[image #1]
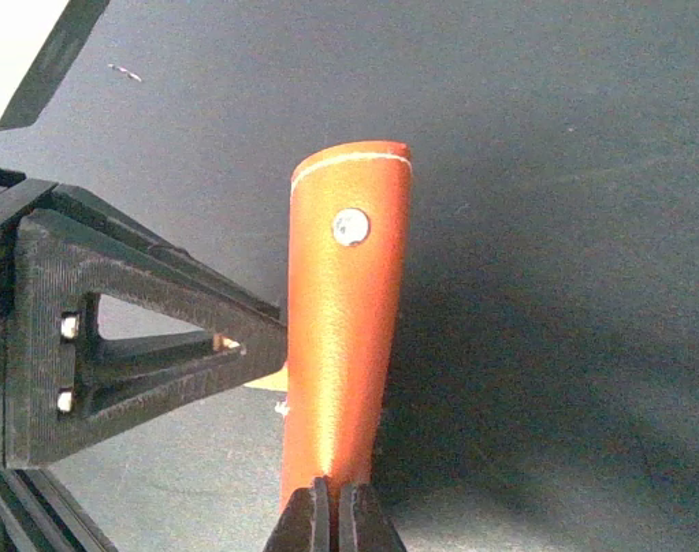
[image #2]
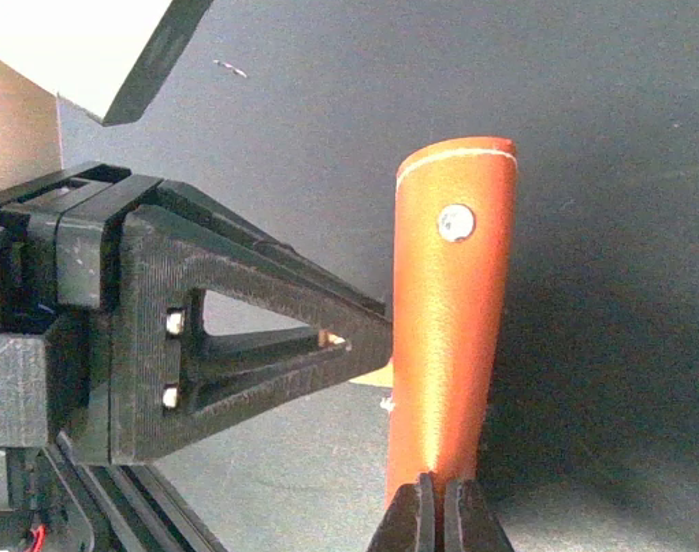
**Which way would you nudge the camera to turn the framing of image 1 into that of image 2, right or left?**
left

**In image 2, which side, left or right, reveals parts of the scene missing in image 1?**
left

